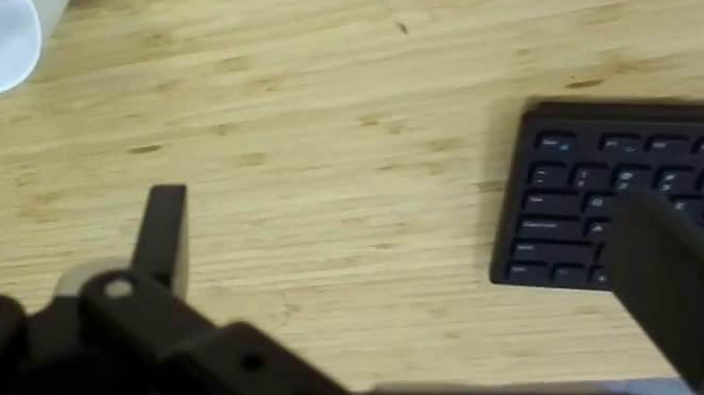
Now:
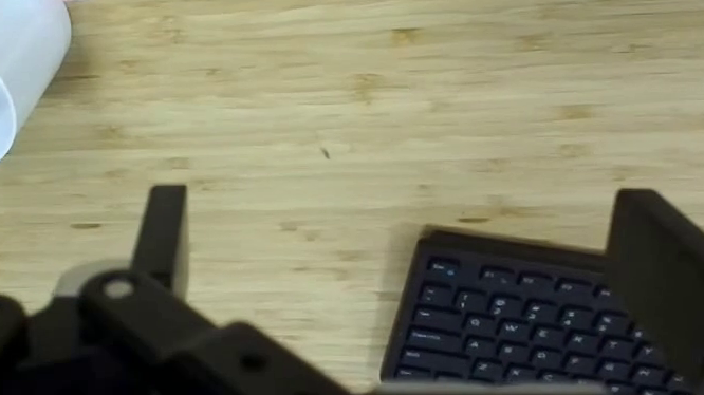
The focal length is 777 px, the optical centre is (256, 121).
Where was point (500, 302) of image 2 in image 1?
[626, 175]
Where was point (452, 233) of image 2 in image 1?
[562, 103]
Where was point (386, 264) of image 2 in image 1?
[486, 150]
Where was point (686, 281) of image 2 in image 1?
on the gripper
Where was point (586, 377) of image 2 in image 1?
out of view
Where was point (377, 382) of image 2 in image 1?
[487, 284]
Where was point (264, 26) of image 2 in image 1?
out of view
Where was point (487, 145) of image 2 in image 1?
out of view
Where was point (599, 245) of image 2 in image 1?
out of view
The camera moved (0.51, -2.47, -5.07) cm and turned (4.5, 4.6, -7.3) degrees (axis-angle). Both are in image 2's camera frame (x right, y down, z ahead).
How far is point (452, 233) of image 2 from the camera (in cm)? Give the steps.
Same point in image 1: (562, 103)
Lens distortion: small
Without the rotation = (562, 103) rotated by (-4.5, -4.6, 7.3) degrees = (489, 198)
Parallax in x = 489 - 452 = 37 px
Pixels from centre = 489 - 256 = 233 px
Depth = (focal length × move right - pixels from centre × move ahead) / parallax = (777 × 0.51 - 233 × (-5.07)) / 37 = (396.27 - (-1181.31)) / 37 = 1577.58 / 37 = 42.6 cm
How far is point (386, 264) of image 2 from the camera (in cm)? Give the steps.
Same point in image 1: (486, 150)
Lens distortion: small
Without the rotation = (486, 150) rotated by (-4.5, -4.6, 7.3) degrees = (412, 235)
Parallax in y = 235 - 264 = -29 px
Pixels from centre = 235 - 121 = 114 px
Depth = (focal length × move down - pixels from centre × move ahead) / parallax = (777 × (-2.47) - 114 × (-5.07)) / (-29) = (-1919.19 - (-577.98)) / (-29) = -1341.21 / (-29) = 46.2 cm
